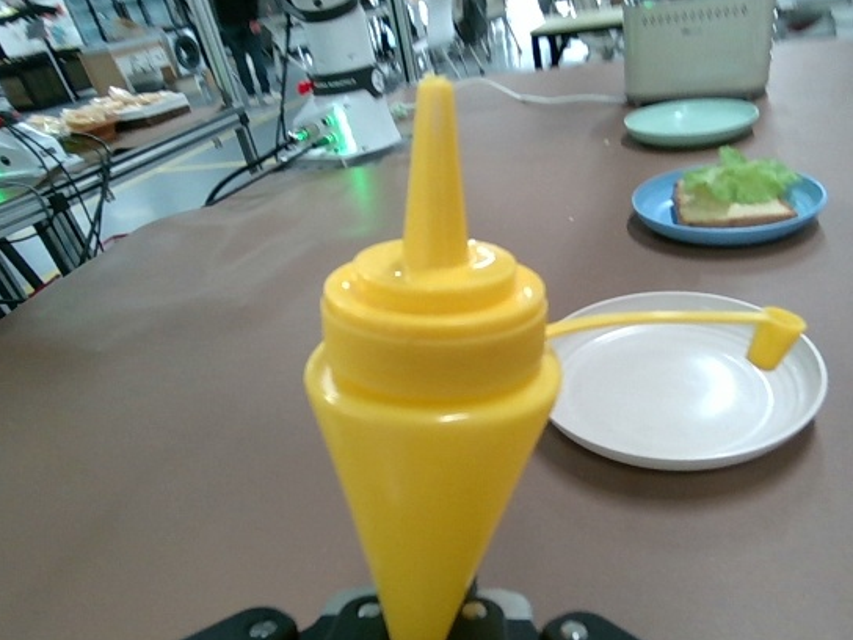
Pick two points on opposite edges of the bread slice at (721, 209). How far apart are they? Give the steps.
Real size: about 10.8 cm
Edges: (675, 201), (780, 221)
Size in the image = sqrt((780 - 675)^2 + (221 - 201)^2) = 107 px
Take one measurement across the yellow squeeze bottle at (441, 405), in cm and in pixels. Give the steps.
Real size: about 4.0 cm
Edges: (311, 356), (534, 440)
Size in the image = sqrt((534 - 311)^2 + (440 - 356)^2) = 238 px
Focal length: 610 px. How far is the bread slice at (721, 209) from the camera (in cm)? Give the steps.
Distance = focal length * real size / size in the image = 610 * 10.8 / 107 = 61.6 cm
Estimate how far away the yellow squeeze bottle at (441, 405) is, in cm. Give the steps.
Distance = focal length * real size / size in the image = 610 * 4.0 / 238 = 10.3 cm
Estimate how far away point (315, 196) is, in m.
0.95
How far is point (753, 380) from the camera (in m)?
0.42
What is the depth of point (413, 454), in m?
0.10
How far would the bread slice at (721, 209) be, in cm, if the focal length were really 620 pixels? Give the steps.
Distance = focal length * real size / size in the image = 620 * 10.8 / 107 = 62.6 cm
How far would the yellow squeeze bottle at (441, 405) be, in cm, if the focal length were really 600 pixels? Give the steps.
Distance = focal length * real size / size in the image = 600 * 4.0 / 238 = 10.1 cm
